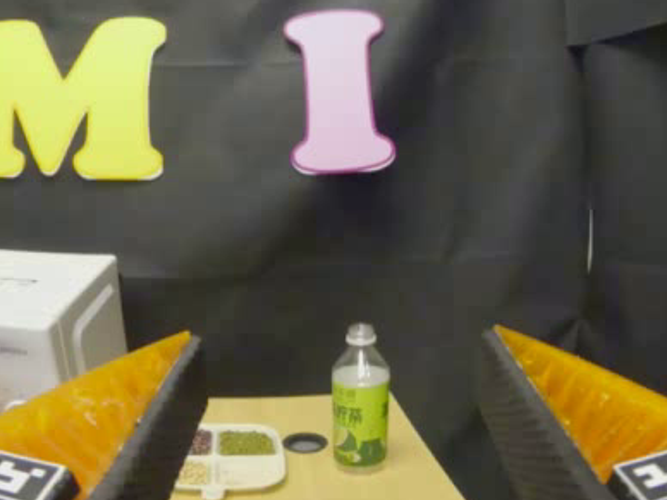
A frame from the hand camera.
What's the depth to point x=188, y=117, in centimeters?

86.0

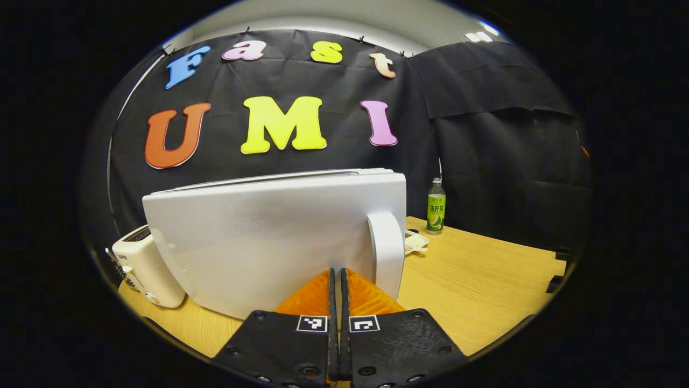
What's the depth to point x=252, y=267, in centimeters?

12.4

